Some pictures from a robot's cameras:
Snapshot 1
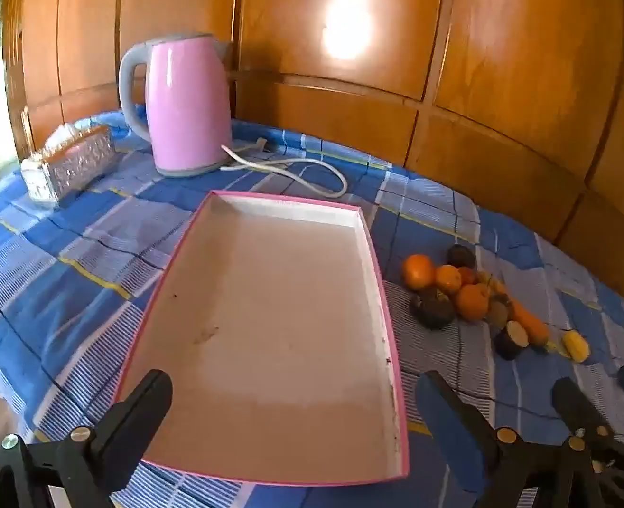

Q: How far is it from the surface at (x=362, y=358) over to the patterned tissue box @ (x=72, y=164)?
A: roughly 525 mm
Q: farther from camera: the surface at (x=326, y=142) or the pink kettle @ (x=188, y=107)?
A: the surface at (x=326, y=142)
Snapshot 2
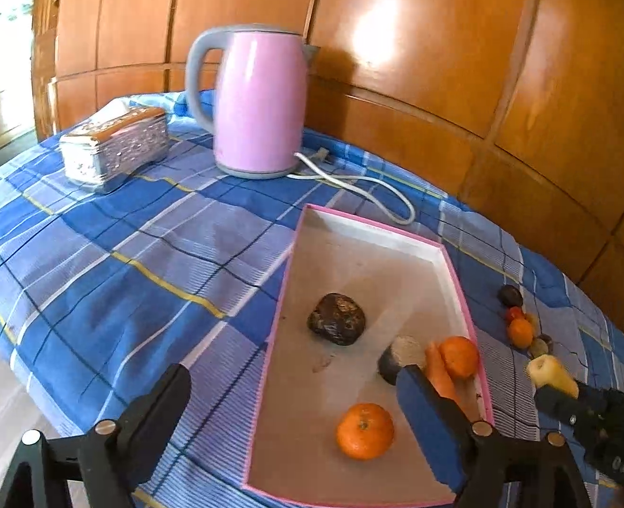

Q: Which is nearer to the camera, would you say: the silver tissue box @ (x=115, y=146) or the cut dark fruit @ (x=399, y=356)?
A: the cut dark fruit
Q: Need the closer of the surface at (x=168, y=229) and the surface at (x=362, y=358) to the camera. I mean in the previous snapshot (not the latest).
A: the surface at (x=362, y=358)
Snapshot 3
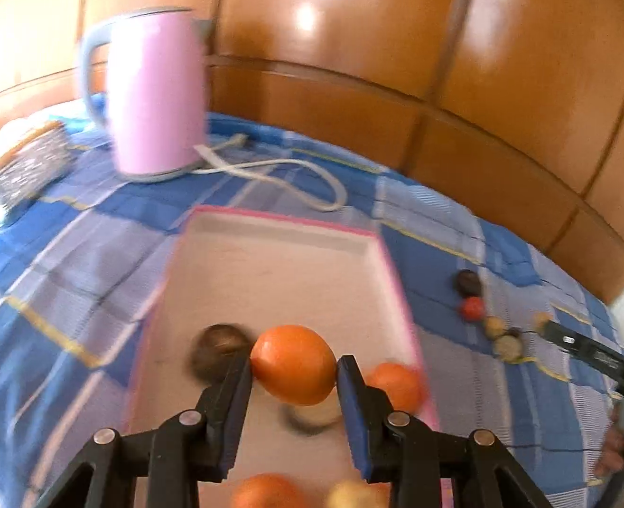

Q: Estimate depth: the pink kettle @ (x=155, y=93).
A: roughly 281 mm
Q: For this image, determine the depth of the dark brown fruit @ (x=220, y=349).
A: roughly 168 mm
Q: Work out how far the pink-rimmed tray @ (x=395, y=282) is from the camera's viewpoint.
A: roughly 255 mm
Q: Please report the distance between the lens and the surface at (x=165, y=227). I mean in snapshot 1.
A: roughly 326 mm
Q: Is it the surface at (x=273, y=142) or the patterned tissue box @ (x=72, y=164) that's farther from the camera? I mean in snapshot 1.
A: the surface at (x=273, y=142)
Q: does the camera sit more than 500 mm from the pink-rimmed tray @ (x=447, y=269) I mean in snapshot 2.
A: no
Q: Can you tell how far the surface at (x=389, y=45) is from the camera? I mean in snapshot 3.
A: roughly 365 mm
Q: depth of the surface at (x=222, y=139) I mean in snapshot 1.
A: roughly 451 mm
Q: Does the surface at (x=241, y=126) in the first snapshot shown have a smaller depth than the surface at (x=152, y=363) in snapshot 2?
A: no
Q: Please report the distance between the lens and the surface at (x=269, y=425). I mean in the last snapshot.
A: roughly 163 mm
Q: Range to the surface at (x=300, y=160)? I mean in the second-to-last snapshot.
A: roughly 522 mm
